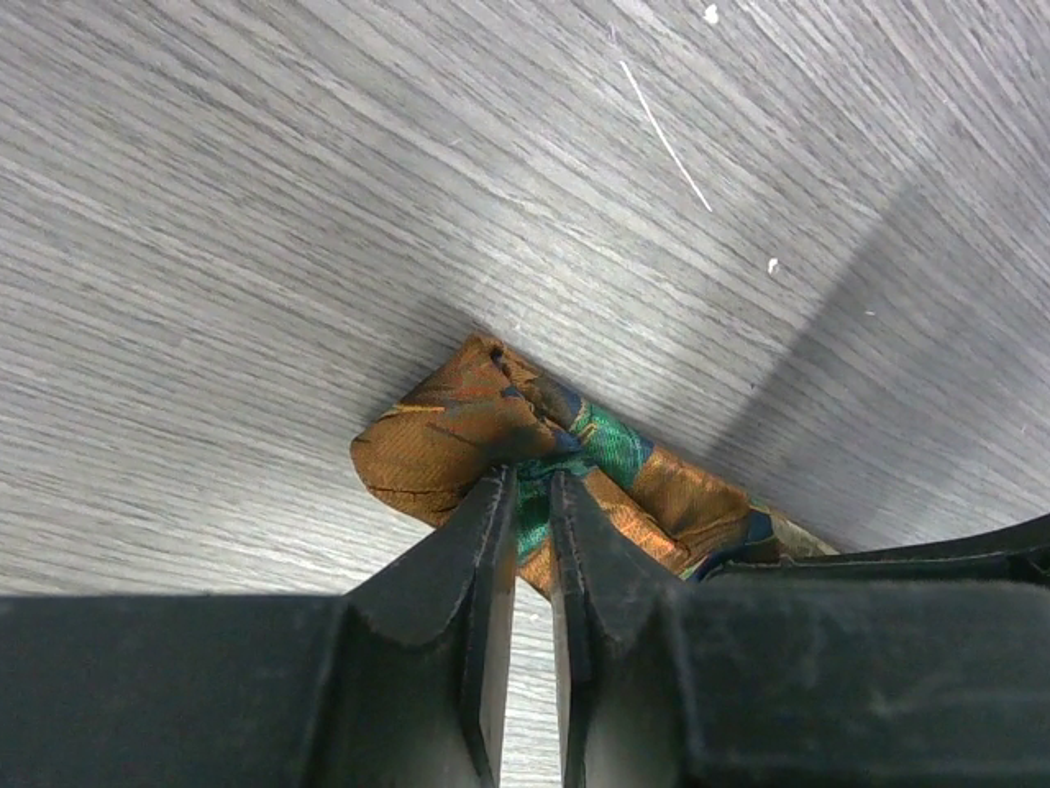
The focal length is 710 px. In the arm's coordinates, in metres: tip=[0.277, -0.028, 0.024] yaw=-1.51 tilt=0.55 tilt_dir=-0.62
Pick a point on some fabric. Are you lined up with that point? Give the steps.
Fabric: pixel (491, 414)
Spot straight below the gripper: (508, 453)
Offset right in the image: about -0.009 m
Offset up in the image: about 0.020 m
Image right, in the arm's axes = (cos(yaw), sin(yaw)) = (cos(-1.51), sin(-1.51)) = (0.061, -0.998)
Image up, in the arm's axes = (-sin(yaw), cos(yaw)) = (0.998, 0.061)
Move = offset right * image right + offset up * image up = -0.009 * (0.061, -0.998) + 0.020 * (0.998, 0.061) = (0.019, 0.010) m
New position = tip + move = (0.277, -0.028) + (0.019, 0.010) = (0.296, -0.018) m
Length of the move = sqrt(0.019^2 + 0.010^2) = 0.021 m
Lined up (within 0.02 m)? 0.021 >= 0.02, so no
